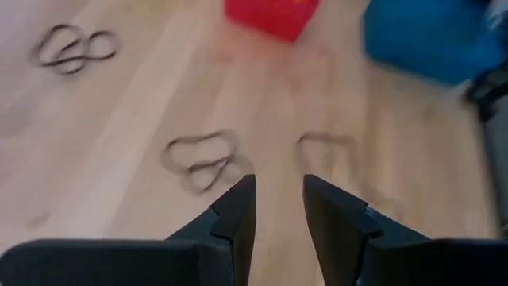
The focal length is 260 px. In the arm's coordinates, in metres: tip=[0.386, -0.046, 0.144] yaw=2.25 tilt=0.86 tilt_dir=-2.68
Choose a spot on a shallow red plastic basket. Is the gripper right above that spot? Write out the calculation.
Shallow red plastic basket: at (278, 16)
Where the gripper would land: (228, 239)
Gap right in the image ≈ 0.044 m
Gap up in the image ≈ 0.268 m
Image right, in the arm's axes = (cos(yaw), sin(yaw)) = (cos(2.25), sin(2.25)) = (-0.628, 0.778)
Image up, in the arm's axes = (-sin(yaw), cos(yaw)) = (-0.778, -0.628)
Move = gap right × image right + gap up × image up = 0.044 × (-0.628, 0.778) + 0.268 × (-0.778, -0.628) = (-0.236, -0.134) m
Target = tip + move = (0.386, -0.046) + (-0.236, -0.134) = (0.150, -0.180) m
Length of the move = √((-0.236)² + (-0.134)²) = 0.271 m
Lined up (within 0.02 m)? 0.271 ≥ 0.02, so no
